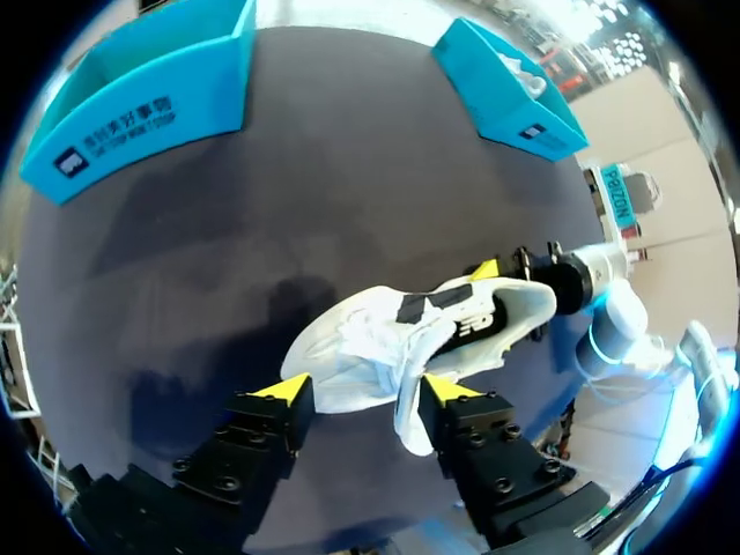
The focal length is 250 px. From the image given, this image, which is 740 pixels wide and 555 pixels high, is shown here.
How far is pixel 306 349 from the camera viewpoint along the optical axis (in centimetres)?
19.4

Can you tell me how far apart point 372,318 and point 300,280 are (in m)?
0.092

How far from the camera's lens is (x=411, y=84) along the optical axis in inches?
13.11

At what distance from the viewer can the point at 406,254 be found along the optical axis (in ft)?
0.956

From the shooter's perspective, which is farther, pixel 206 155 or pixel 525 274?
pixel 525 274

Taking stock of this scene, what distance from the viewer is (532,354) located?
35.8 centimetres

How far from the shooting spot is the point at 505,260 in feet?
0.917

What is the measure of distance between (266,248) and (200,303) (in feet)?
0.307

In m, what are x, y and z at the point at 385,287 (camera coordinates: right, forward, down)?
(0.020, 0.277, 0.005)

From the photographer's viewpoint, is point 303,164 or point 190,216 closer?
point 190,216

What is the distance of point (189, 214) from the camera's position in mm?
212

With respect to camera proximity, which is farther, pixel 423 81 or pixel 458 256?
pixel 423 81

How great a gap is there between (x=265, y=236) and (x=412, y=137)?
255 mm

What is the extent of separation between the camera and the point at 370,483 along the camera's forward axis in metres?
0.243

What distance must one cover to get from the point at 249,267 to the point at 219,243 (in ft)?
0.146

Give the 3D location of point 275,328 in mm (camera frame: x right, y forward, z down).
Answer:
(-95, 235, 47)

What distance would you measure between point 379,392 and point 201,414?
201mm

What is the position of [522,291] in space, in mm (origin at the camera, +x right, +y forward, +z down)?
(176, 241, 10)

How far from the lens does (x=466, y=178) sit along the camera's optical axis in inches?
13.44

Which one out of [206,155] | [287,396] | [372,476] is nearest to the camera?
[287,396]

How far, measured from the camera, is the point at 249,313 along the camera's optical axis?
0.747ft

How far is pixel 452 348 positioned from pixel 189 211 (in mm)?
333

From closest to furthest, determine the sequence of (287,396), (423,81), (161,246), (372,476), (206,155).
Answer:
(287,396) < (161,246) < (206,155) < (372,476) < (423,81)
